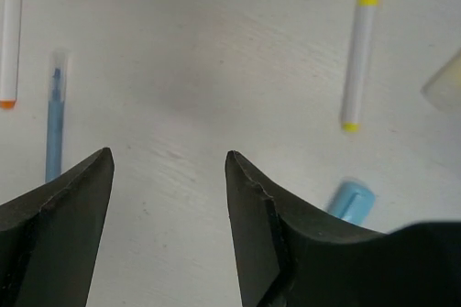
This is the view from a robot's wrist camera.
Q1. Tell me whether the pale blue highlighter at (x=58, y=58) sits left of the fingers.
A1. yes

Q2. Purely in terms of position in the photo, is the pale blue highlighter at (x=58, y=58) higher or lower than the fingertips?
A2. higher

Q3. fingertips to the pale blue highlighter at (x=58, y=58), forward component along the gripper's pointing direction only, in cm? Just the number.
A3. 13.5

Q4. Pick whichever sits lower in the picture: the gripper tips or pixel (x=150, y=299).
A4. pixel (x=150, y=299)

